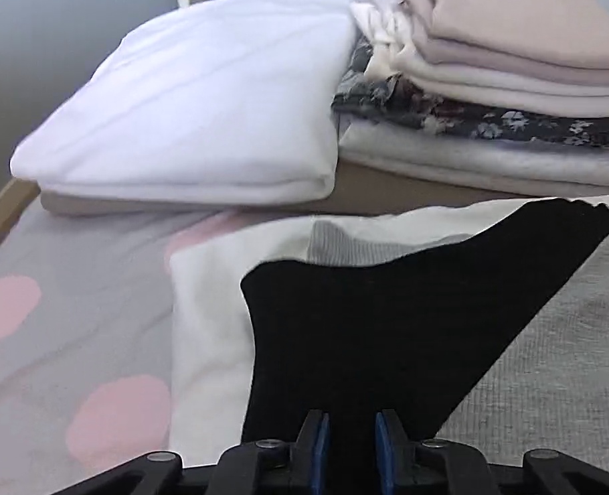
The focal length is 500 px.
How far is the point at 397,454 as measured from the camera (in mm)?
103

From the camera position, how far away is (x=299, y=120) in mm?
358

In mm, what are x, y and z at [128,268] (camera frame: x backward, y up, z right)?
(-383, -14, -141)

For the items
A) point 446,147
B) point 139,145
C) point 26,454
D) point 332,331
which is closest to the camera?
point 332,331

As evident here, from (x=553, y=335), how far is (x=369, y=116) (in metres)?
0.202

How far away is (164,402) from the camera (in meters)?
0.298

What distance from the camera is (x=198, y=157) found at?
36.6 cm

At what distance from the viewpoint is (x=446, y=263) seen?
228mm

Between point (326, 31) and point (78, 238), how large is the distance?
290mm

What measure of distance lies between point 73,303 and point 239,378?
0.222 meters

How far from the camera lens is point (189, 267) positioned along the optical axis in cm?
25.8

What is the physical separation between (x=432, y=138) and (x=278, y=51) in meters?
0.164

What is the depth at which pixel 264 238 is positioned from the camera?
0.269 metres

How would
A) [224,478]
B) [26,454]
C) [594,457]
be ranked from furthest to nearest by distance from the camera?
[26,454]
[594,457]
[224,478]

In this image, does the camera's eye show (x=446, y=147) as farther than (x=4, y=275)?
No

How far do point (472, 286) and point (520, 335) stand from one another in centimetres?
3.5

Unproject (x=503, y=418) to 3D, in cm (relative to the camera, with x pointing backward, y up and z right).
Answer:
(-15.8, -5.9, 7.0)

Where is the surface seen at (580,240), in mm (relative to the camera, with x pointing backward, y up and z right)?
(-226, 7, 139)

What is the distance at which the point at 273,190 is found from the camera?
1.194 feet

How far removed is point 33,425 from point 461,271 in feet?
0.940

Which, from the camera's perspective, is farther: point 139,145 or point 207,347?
point 139,145

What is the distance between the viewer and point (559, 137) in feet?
1.104

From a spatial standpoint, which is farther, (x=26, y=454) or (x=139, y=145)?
(x=139, y=145)
